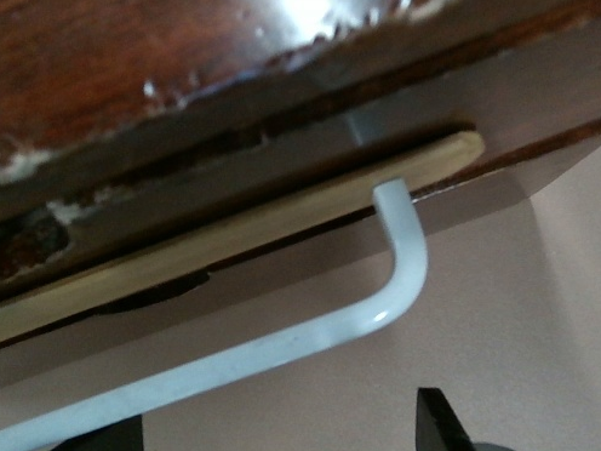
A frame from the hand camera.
Question: The surface at (x=50, y=437) — depth (centimeters)? Answer in a sentence.
Answer: The camera sees the surface at (x=50, y=437) at a depth of 10.9cm.

Question: Is the handle at (x=280, y=346) in excess of 7.4cm from the lens?
Answer: yes

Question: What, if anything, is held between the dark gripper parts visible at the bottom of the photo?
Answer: Nothing visible

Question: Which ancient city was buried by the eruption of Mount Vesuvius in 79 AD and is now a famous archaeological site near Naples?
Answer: The city was Pompeii.

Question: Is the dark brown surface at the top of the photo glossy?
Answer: Yes, it is.

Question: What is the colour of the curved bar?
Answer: White

